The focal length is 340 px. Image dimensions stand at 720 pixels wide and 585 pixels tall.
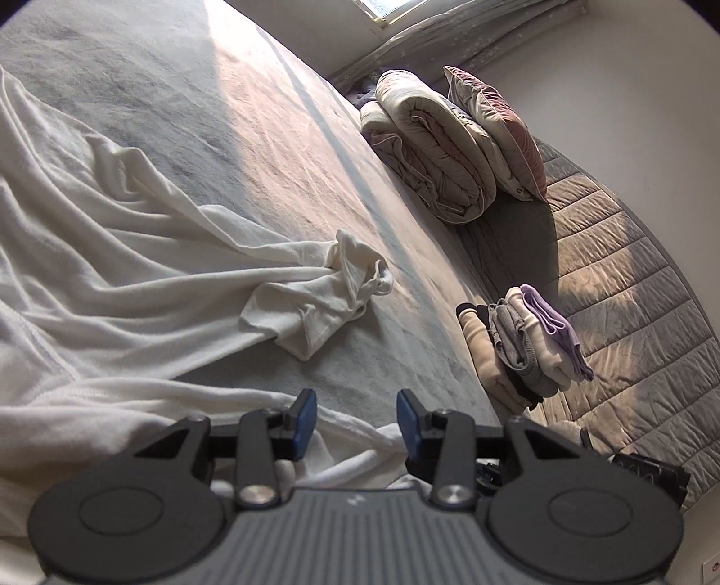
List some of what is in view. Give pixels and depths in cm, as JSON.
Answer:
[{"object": "rolled duvet", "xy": [428, 149], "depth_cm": 93.3}, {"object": "pillow", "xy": [500, 131], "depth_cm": 89.3}, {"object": "white long-sleeved garment", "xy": [112, 288], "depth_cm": 11.6}, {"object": "quilted headboard", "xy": [630, 279], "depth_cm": 79.0}]

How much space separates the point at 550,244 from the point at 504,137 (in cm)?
39.1

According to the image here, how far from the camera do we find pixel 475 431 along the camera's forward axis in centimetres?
8.9

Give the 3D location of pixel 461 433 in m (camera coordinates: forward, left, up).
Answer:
(0.087, -0.030, -0.032)

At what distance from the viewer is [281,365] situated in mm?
190

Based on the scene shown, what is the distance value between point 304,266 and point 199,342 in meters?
0.11

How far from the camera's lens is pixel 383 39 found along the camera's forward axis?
1731 millimetres

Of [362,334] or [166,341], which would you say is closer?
[166,341]

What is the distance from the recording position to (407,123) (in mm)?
865

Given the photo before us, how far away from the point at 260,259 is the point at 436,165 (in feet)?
3.13

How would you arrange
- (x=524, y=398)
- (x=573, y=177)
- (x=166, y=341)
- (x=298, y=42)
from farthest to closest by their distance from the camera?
(x=298, y=42) > (x=573, y=177) > (x=524, y=398) > (x=166, y=341)

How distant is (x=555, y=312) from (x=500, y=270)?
2.017 ft

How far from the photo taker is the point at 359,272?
0.30m

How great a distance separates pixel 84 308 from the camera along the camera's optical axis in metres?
0.11

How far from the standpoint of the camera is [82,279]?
106mm

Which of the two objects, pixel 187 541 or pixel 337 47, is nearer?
pixel 187 541

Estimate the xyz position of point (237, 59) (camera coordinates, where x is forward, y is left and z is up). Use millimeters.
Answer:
(440, 208, 457)

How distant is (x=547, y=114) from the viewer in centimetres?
136.8
